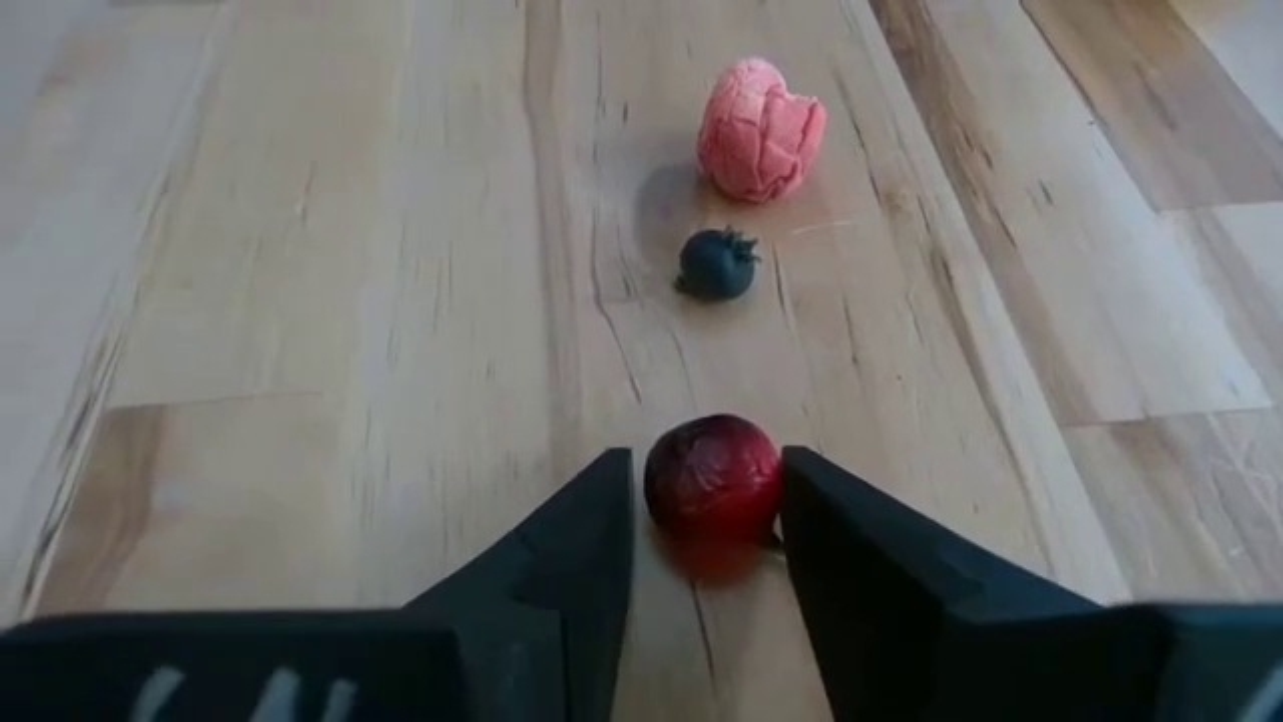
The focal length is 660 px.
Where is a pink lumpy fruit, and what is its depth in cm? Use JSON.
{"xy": [764, 121], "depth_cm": 13.4}
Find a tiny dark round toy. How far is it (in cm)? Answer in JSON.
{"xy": [718, 261], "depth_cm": 13.0}
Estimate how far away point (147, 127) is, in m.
0.16
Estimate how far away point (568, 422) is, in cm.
12.4
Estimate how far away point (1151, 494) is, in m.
0.12
